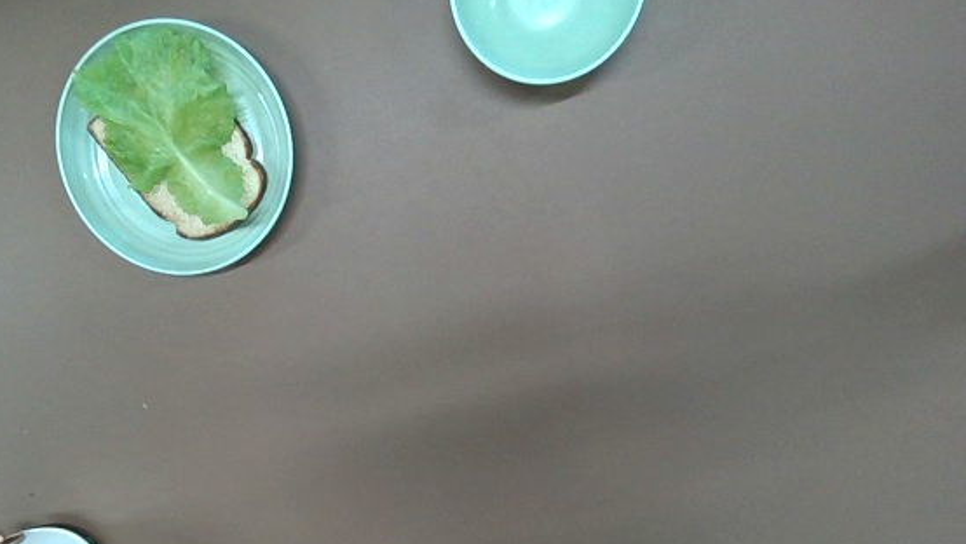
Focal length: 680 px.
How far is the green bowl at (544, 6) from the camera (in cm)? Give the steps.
True size ~ 13.0 cm
Edge pixels: (452, 10), (640, 10)
Size in the image = 640 - 452 = 188 px
Distance = focal length * true size / size in the image = 680 * 13.0 / 188 = 47.0 cm
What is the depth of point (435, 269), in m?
0.571
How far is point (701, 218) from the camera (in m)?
0.538
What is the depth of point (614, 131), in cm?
53.0
